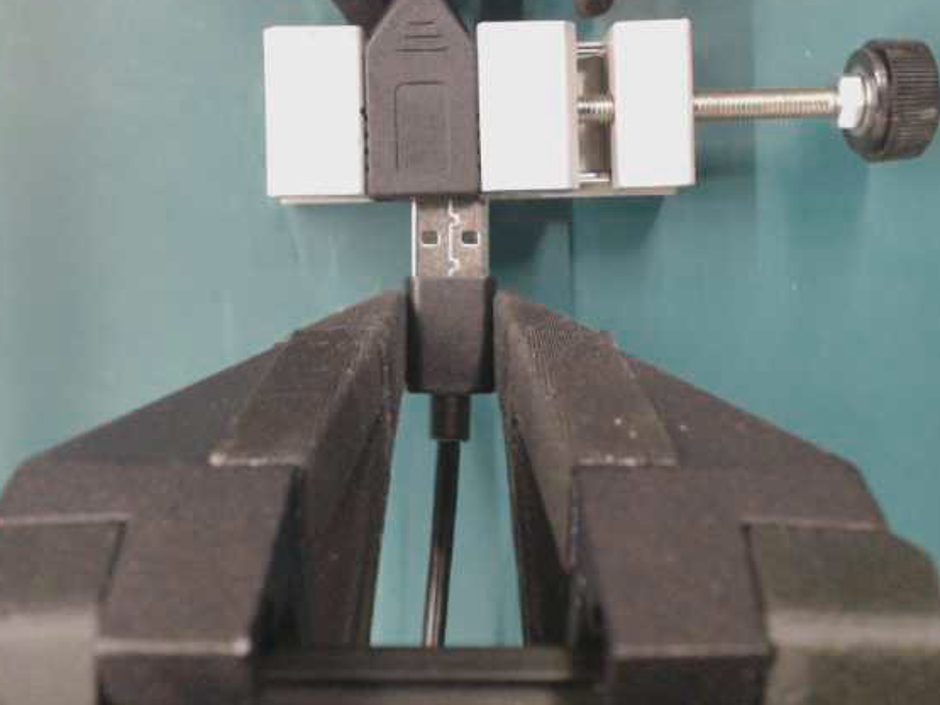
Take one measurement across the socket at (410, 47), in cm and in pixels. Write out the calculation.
True size: about 1.3 cm
Endpoints: (366, 47), (471, 47)
Size in the image = 471 - 366 = 105 px
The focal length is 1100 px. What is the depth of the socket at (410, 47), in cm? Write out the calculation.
Distance = focal length * true size / size in the image = 1100 * 1.3 / 105 = 13.6 cm
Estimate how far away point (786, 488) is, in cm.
8.0
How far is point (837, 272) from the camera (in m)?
0.169
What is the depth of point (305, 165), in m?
0.141
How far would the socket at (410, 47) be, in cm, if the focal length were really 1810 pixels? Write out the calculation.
Distance = focal length * true size / size in the image = 1810 * 1.3 / 105 = 22.4 cm
